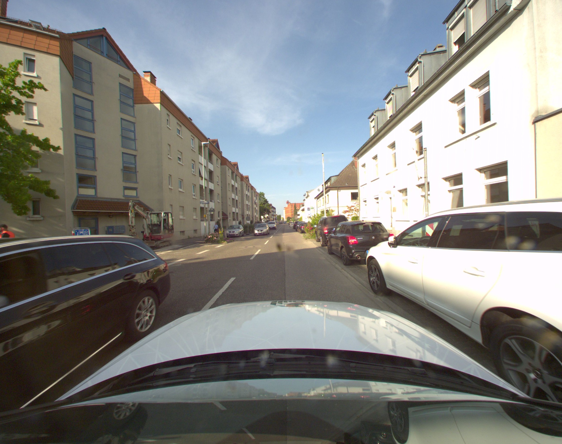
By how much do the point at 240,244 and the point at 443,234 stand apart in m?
13.9

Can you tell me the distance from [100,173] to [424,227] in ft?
68.5

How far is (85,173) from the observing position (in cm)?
1521

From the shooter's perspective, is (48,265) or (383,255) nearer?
(48,265)

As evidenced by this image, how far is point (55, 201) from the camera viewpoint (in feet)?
41.7

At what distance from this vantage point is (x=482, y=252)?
200 centimetres

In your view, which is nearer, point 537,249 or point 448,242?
point 537,249

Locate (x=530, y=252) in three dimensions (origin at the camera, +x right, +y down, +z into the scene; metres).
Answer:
(1.92, 0.24, 1.65)

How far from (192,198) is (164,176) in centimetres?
555

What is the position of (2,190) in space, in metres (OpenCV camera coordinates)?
(-12.04, -1.30, 8.97)

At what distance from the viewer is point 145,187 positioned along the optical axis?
18077 millimetres

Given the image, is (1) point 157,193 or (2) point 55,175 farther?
(1) point 157,193

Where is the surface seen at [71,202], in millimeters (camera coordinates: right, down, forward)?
(-13944, -1171, 13708)

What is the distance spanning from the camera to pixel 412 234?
317cm

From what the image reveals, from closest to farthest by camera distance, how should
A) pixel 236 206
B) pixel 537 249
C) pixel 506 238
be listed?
1. pixel 537 249
2. pixel 506 238
3. pixel 236 206

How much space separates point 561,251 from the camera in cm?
147

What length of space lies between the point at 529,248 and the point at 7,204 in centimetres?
2017

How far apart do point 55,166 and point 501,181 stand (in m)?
22.1

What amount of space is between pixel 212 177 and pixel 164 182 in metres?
13.4

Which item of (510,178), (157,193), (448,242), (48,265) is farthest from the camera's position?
(157,193)

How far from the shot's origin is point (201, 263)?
802 centimetres

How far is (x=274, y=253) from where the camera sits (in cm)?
1015

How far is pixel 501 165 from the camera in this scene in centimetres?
723
